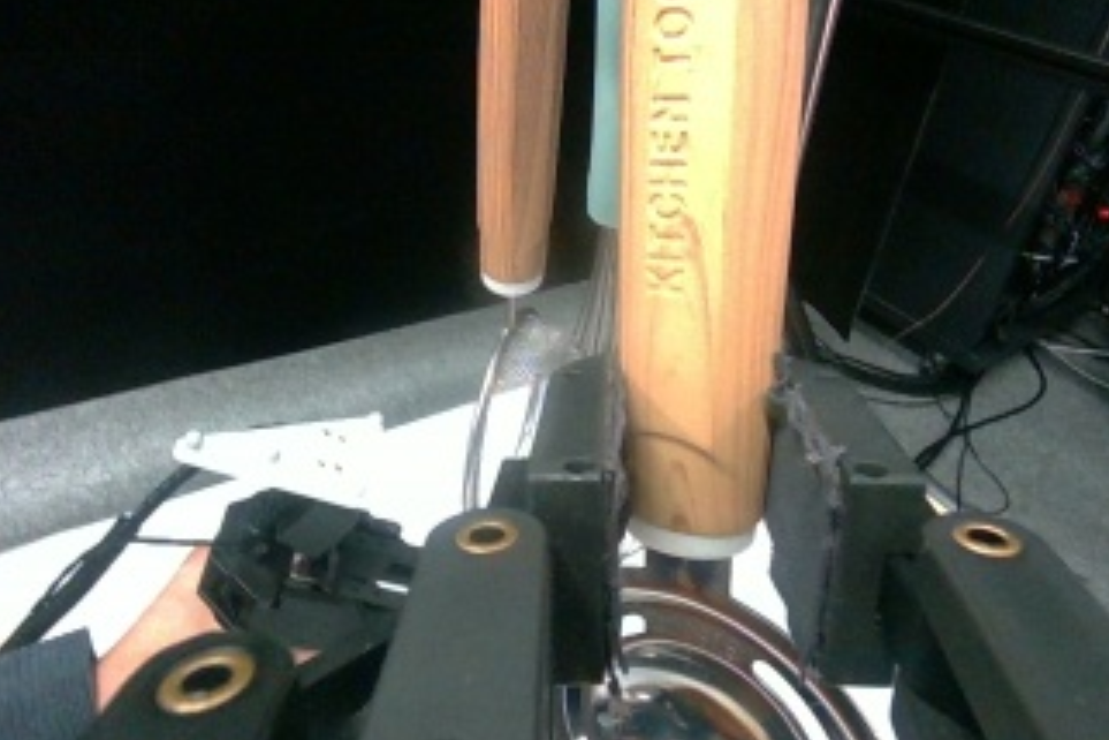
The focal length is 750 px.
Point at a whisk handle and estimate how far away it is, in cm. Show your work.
Location: (516, 129)
Edge pixels: (477, 131), (556, 136)
Size in pixels = sqrt((556 - 477)^2 + (136 - 131)^2) = 79 px
Physical size ≈ 1.7 cm
Depth = focal length * physical size / size in pixels = 750 * 1.7 / 79 = 16.1 cm
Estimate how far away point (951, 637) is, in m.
0.06
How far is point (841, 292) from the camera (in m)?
1.56
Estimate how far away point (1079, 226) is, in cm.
173.5
